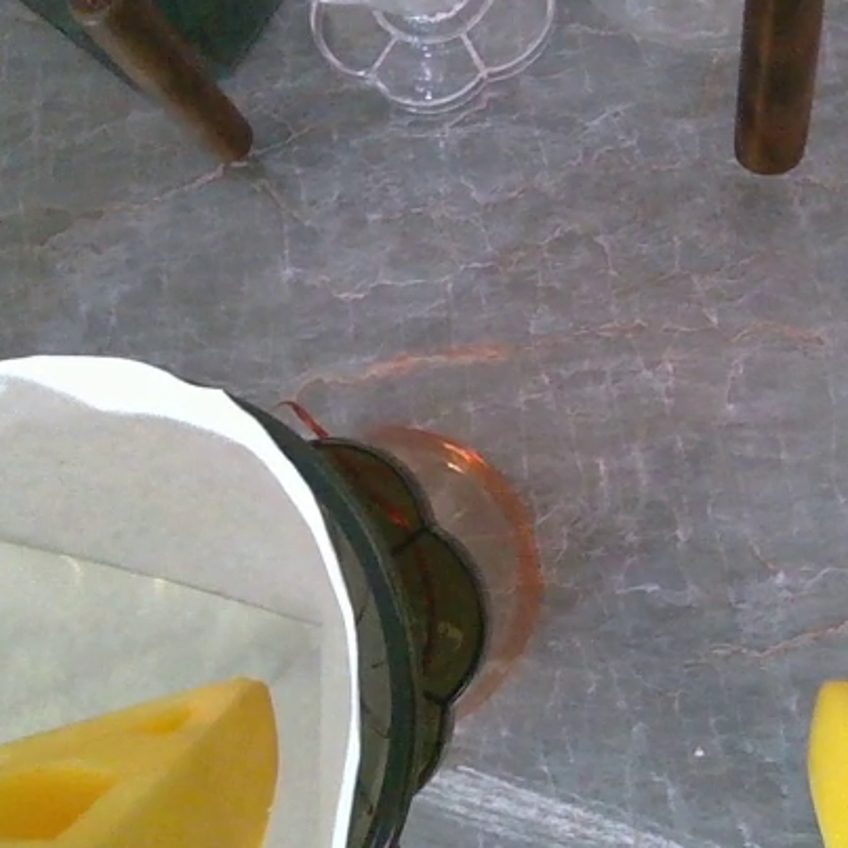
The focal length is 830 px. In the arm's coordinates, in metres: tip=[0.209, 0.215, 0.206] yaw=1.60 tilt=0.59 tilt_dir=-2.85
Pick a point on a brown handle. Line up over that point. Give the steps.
Brown handle: at (114, 7)
Spot straight below the gripper: (640, 578)
Offset right in the picture ≈ -0.137 m
Offset up in the picture ≈ 0.162 m
Picture right, in the arm's axes = (cos(yaw), sin(yaw)) = (cos(1.60), sin(1.60)) = (-0.029, 1.000)
Picture up, in the arm's axes = (-sin(yaw), cos(yaw)) = (-1.000, -0.029)
Move = offset right · picture right + offset up · picture up = -0.137 · (-0.029, 1.000) + 0.162 · (-1.000, -0.029) = (-0.158, -0.142) m
New position = tip + move = (0.209, 0.215) + (-0.158, -0.142) = (0.051, 0.073) m
Distance to move = √((-0.158)² + (-0.142)²) = 0.212 m
Lined up before the move (within 0.02 m)? 0.212 ≥ 0.02, so no
